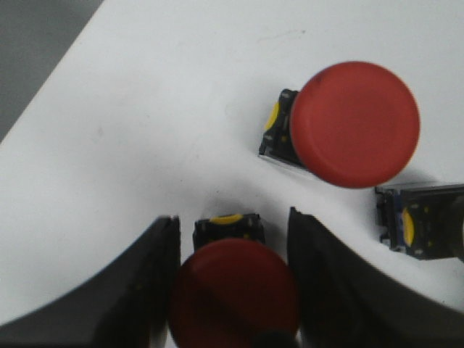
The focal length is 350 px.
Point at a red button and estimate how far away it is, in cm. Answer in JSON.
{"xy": [355, 117], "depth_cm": 10.5}
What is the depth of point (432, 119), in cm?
18.5
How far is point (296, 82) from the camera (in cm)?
18.1
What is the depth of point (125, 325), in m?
0.069
